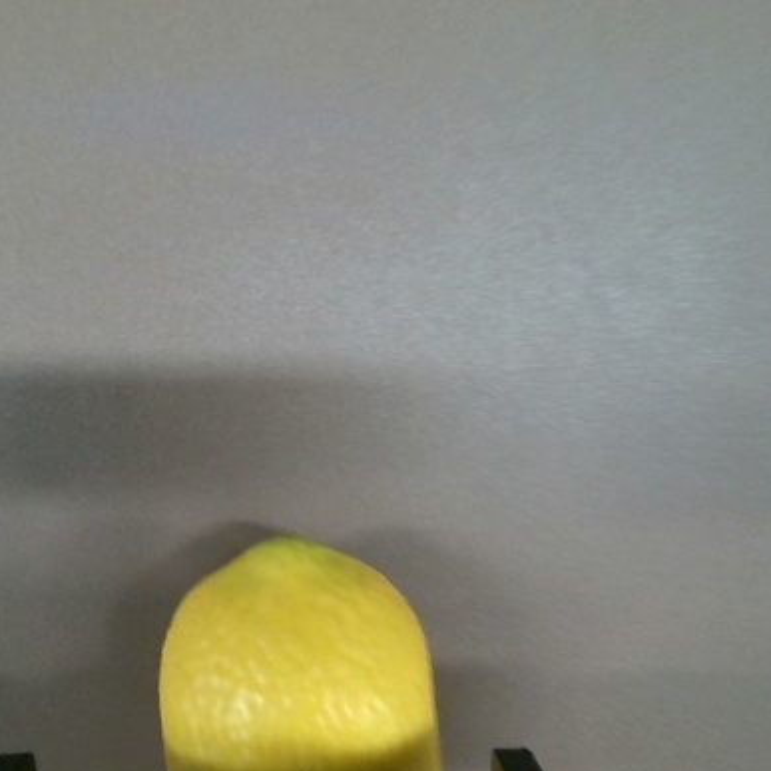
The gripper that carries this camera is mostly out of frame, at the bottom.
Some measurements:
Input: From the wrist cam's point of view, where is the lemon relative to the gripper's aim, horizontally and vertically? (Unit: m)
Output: right 0.007, then up 0.023
